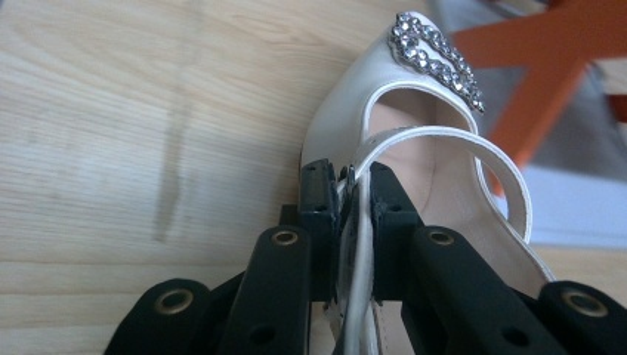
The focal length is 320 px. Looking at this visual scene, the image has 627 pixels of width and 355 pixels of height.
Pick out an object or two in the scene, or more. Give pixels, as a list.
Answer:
- toe ornament (436, 51)

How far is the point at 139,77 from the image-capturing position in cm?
15.9

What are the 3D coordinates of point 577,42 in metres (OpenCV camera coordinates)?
(0.149, -0.077, 0.180)

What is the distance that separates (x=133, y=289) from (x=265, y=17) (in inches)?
6.87

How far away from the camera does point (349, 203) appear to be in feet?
0.311

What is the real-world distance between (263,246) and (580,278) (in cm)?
26.9

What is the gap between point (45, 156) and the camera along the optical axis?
0.427 feet

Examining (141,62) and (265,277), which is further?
(141,62)

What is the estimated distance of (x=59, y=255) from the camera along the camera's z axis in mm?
120

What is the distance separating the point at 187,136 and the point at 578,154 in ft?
1.089

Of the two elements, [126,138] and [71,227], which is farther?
[126,138]

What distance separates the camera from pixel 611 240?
10.24 inches

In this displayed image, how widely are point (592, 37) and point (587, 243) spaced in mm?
159

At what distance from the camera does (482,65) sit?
0.236m

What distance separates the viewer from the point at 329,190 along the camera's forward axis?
0.295 ft

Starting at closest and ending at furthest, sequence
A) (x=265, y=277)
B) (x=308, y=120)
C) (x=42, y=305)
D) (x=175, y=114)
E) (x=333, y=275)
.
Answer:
(x=265, y=277)
(x=333, y=275)
(x=42, y=305)
(x=175, y=114)
(x=308, y=120)

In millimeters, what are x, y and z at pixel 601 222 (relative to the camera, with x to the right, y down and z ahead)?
(237, 37, 263)

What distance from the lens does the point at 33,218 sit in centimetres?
12.1
